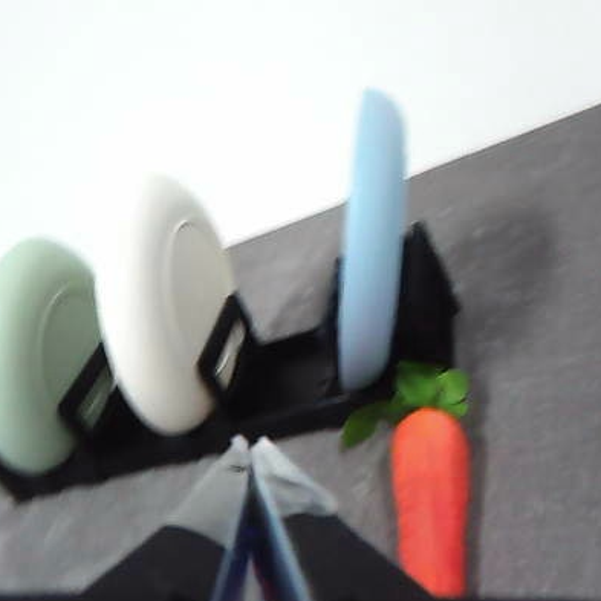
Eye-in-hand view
If this photo were mirrored horizontally, on which side of the carrot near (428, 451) would the gripper appear, right or left?
A. left B. right
B. right

Camera's-eye view: which sideways move, right or left, would carry the gripper clear of the carrot?
A. right B. left
B. left

